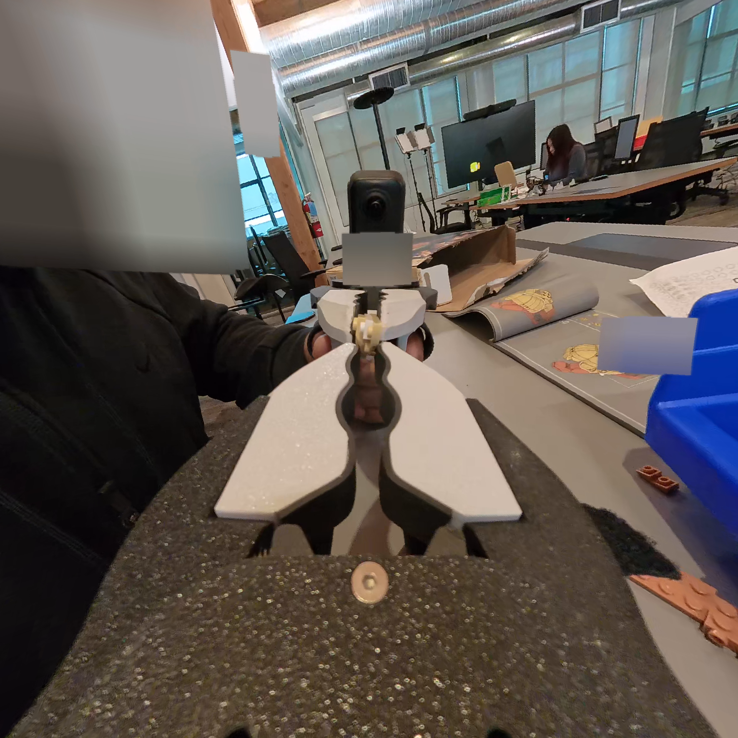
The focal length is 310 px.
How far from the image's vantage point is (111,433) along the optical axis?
0.200 meters

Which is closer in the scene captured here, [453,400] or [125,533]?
[453,400]

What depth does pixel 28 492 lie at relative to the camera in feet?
0.490

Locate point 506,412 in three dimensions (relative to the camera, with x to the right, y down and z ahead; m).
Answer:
(0.113, 0.036, 0.254)

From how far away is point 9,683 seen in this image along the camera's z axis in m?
0.134

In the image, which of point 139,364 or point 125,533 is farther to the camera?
point 139,364

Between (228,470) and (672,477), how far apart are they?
230mm

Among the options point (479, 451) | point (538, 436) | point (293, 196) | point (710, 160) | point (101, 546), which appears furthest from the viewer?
point (293, 196)

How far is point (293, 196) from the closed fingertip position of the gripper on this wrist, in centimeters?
316.2

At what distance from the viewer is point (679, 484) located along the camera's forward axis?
6.57 inches

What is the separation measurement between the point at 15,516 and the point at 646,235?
84.3 centimetres

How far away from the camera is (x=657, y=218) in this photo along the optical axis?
7.097ft

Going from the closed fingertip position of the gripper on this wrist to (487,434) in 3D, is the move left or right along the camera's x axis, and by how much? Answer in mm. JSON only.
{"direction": "right", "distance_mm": 32}

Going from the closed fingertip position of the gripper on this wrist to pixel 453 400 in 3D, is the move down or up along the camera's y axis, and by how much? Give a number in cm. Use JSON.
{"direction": "down", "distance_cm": 1.9}

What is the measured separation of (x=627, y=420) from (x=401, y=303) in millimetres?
176

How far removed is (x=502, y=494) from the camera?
0.223ft

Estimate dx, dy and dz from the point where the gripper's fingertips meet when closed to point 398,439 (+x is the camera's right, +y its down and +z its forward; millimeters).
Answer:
(8, 28, -63)

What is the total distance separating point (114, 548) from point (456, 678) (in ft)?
0.741

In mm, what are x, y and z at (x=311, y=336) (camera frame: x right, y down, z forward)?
(-41, -23, 219)

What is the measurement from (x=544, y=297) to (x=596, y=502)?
0.798 feet

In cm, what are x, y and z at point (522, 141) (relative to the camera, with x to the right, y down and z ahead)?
(223.9, -332.9, 452.5)

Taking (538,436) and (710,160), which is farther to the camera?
(710,160)

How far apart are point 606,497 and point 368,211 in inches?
9.75

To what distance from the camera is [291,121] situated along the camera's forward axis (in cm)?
477.1

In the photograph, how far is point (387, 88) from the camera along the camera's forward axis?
2.871 meters

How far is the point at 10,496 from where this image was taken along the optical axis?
5.64 inches

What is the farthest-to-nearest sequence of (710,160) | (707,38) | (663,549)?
1. (707,38)
2. (710,160)
3. (663,549)
